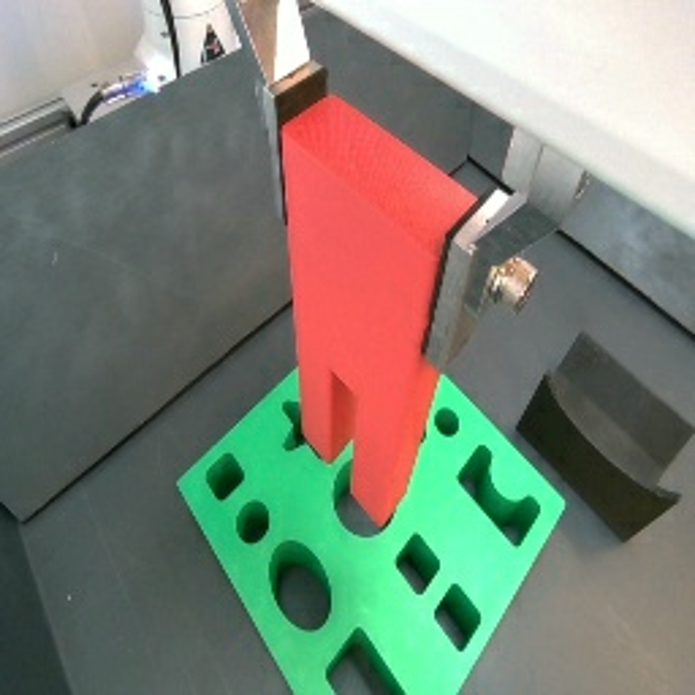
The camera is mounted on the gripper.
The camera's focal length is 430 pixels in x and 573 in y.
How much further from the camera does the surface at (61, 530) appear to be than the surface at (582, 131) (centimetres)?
31.4 cm
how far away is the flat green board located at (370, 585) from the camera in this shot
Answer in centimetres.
32.0 cm
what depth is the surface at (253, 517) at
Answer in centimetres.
36.4 cm
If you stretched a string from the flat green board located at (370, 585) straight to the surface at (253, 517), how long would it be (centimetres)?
11.0 cm
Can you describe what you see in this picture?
A gripper holds a red block with a notch at its lower end above a green board with variously shaped holes, while a dark block with a curved face rests nearby on a grey surface.
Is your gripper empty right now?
No, it's holding something.
